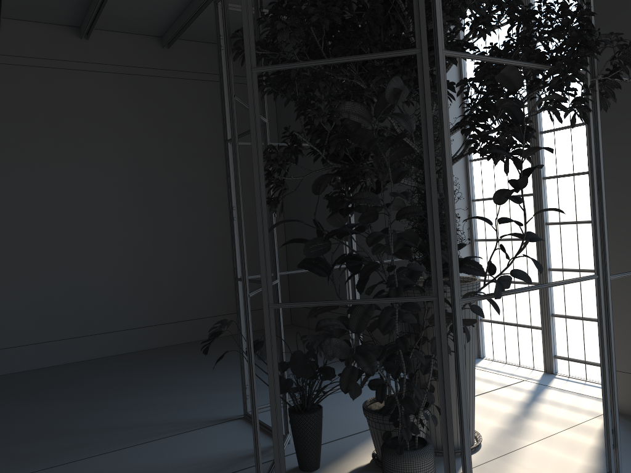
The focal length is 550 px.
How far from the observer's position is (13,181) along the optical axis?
668cm

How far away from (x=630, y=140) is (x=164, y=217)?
5778mm

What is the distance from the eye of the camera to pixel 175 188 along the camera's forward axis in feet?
25.4

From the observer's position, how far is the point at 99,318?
7.16 meters

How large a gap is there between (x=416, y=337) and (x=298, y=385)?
2.66 feet

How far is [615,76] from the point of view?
3.05 m

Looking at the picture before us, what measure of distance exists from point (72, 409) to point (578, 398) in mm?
4396

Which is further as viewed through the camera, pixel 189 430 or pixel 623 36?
pixel 189 430

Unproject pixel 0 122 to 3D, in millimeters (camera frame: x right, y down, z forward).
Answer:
(-3815, -1379, 6627)

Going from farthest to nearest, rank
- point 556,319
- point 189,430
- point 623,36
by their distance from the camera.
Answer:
1. point 556,319
2. point 189,430
3. point 623,36

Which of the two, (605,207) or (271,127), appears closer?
(605,207)

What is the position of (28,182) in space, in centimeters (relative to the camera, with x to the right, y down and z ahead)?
(-355, -67, 677)

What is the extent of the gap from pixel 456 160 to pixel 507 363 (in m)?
2.95

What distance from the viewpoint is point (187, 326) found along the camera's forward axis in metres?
7.77

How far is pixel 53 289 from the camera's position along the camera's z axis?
22.6 ft

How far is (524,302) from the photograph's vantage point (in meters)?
5.31

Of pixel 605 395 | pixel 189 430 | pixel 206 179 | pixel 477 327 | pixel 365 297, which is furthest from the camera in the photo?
pixel 206 179

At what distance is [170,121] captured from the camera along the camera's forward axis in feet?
25.3

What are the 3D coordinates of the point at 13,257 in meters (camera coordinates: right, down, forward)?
(-3.69, 0.26, 6.67)

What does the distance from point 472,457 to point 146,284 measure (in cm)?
528

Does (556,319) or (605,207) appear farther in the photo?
(556,319)

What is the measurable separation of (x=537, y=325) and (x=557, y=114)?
8.87 feet

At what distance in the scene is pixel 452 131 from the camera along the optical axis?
3.64 meters
